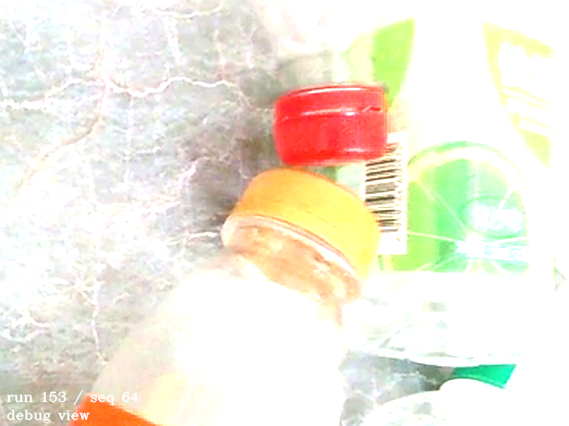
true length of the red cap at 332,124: 30 millimeters
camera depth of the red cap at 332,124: 156 millimeters
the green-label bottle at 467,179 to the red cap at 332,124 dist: 40 millimeters
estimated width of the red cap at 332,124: 19 millimeters
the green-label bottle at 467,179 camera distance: 164 millimeters
